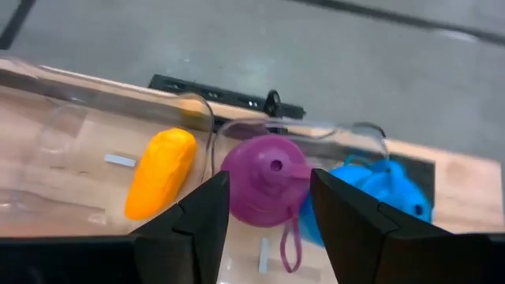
Centering the tool tip on the purple bottle at (267, 181) calls for a sideways translation of 0.2 centimetres to the left.
In this image, the depth of the purple bottle at (267, 181) is roughly 14.0 centimetres.
